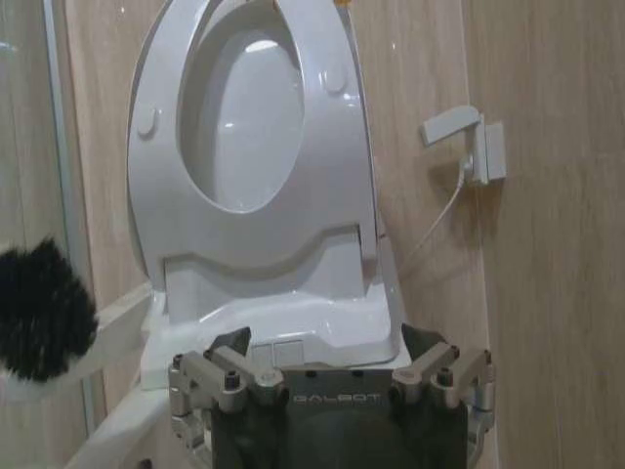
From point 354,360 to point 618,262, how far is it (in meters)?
0.372

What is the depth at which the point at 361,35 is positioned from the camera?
793 mm

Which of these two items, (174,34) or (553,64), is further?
(553,64)

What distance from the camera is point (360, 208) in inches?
14.49

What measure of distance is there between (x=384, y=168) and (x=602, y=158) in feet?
1.402

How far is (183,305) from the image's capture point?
1.373ft

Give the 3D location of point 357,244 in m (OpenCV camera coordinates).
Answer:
(0.053, 0.006, 0.378)

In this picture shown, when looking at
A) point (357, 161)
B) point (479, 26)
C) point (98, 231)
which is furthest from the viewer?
point (98, 231)

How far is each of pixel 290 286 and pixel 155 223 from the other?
184 mm

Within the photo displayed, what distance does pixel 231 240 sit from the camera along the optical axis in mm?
386

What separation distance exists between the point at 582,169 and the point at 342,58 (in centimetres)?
37.6

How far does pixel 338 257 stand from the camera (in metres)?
0.382

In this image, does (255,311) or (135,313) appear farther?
(135,313)

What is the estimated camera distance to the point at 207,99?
429mm

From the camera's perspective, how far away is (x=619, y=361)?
42.5 centimetres

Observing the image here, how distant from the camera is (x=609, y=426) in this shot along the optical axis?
450mm

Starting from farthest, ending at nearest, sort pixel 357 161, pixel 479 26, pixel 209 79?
pixel 479 26, pixel 209 79, pixel 357 161

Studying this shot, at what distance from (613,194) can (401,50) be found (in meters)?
0.514

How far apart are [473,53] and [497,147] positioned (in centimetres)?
21.4

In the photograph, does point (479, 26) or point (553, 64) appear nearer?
point (553, 64)

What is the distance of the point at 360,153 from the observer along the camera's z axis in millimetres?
359

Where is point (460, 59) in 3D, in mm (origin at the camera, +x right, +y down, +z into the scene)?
(359, -328, 767)

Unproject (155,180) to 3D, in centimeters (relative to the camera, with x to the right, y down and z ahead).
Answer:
(-19.8, -5.5, 39.5)
